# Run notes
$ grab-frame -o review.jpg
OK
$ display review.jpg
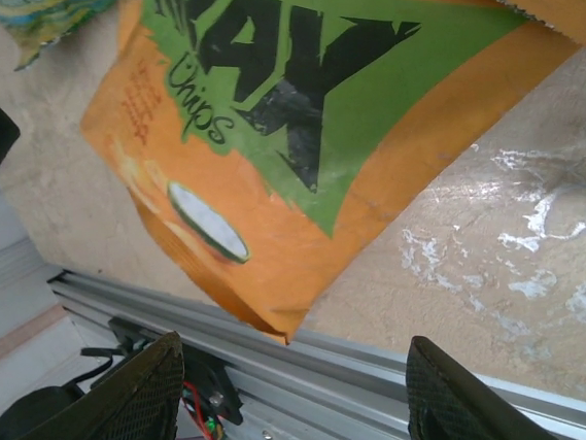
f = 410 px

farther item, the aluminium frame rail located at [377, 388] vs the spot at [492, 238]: The aluminium frame rail located at [377, 388]
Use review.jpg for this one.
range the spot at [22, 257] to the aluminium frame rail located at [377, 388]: 0.569 m
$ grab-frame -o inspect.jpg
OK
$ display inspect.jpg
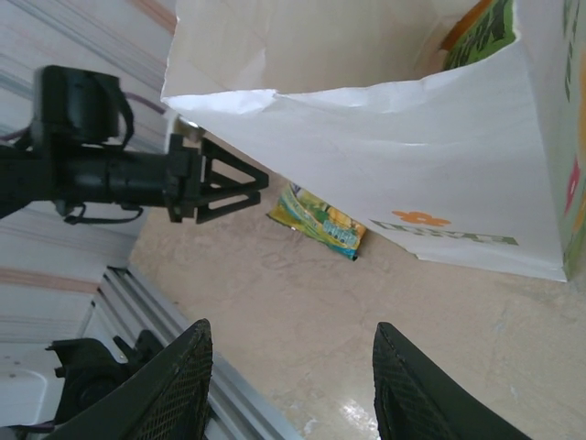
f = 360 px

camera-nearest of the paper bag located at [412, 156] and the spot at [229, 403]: The paper bag located at [412, 156]
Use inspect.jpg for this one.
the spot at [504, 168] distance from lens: 0.103 m
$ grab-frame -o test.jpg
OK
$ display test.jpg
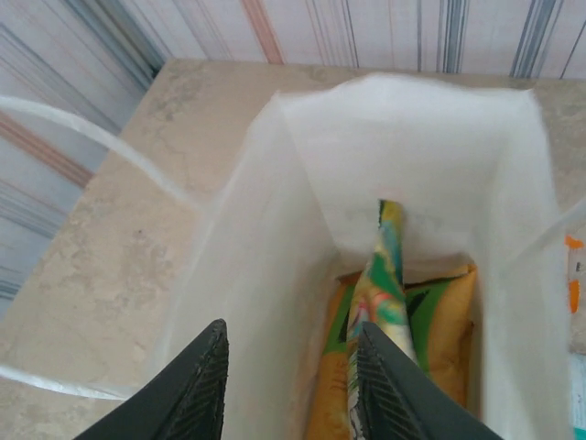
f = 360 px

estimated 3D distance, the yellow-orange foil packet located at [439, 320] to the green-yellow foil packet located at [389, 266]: 0.060 m
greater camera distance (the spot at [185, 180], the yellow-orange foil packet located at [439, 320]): The spot at [185, 180]
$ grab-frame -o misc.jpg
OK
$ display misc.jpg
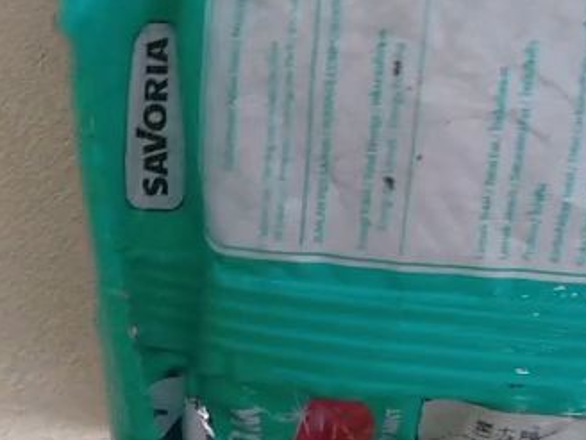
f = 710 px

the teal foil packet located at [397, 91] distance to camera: 0.074 m
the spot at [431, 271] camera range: 0.079 m
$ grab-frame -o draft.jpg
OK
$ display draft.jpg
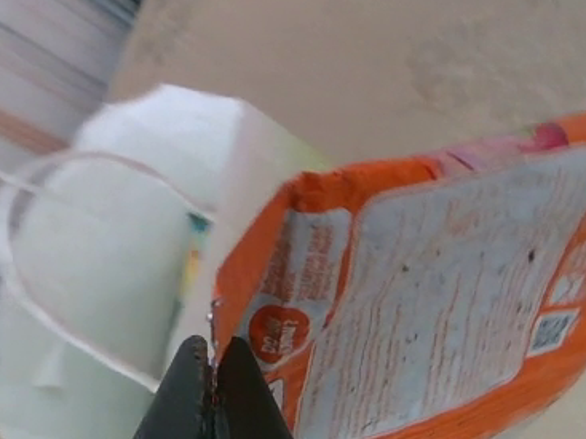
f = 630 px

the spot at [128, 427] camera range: 0.392 m
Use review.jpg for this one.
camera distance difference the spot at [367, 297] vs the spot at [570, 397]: 0.039 m
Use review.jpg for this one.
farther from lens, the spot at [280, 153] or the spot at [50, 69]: The spot at [50, 69]
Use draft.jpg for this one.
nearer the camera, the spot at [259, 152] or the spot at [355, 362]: The spot at [355, 362]
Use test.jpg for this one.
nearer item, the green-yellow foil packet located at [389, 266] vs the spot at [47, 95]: The green-yellow foil packet located at [389, 266]
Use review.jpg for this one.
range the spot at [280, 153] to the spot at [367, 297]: 0.087 m
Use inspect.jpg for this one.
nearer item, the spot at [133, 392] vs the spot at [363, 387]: The spot at [133, 392]
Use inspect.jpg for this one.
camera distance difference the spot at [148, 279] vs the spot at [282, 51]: 0.424 m
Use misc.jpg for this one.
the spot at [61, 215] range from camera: 0.097 m
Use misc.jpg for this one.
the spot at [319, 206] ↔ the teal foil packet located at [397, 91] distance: 0.014 m
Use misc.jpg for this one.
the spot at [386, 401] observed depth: 0.084 m
